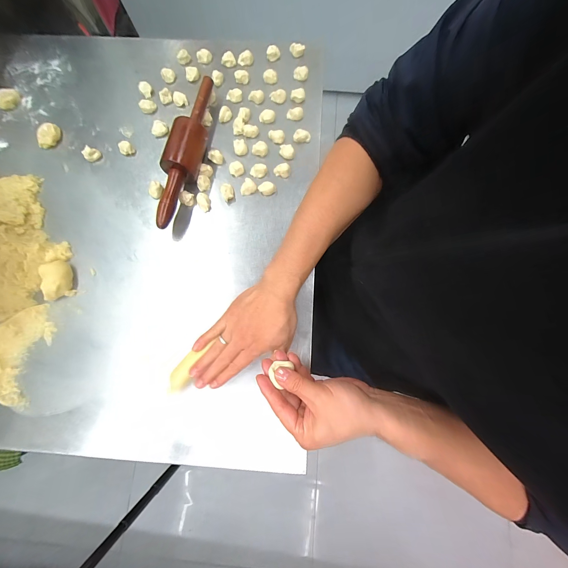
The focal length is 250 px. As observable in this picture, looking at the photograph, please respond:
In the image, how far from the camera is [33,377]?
0.40 metres

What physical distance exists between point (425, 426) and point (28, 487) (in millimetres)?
1717

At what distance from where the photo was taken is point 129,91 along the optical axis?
515 millimetres

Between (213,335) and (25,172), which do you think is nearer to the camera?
(213,335)

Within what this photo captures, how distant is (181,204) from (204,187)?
0.05 metres

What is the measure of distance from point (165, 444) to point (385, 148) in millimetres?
507

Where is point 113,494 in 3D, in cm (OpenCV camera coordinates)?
(-76.2, 93.8, 111.3)

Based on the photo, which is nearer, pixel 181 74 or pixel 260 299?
pixel 260 299

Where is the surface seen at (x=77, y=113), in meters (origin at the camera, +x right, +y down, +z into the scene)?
(-0.416, -0.343, 0.502)

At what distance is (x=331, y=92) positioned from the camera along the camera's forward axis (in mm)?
1553

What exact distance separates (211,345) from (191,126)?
36.4 cm

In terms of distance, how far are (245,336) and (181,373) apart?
0.11 meters

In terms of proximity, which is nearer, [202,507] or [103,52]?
[103,52]

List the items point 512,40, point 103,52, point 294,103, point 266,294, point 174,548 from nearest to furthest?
point 512,40 < point 266,294 < point 294,103 < point 103,52 < point 174,548

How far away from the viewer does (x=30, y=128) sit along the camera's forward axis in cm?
49.3

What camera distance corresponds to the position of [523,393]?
0.563ft

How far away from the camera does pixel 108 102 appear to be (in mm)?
520

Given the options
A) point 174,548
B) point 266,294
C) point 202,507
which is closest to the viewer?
point 266,294

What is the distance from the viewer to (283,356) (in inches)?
12.44

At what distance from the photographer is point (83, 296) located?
42.0 centimetres

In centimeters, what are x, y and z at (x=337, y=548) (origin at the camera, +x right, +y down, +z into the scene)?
(22.4, 111.0, 104.5)

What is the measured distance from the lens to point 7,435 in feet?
1.24
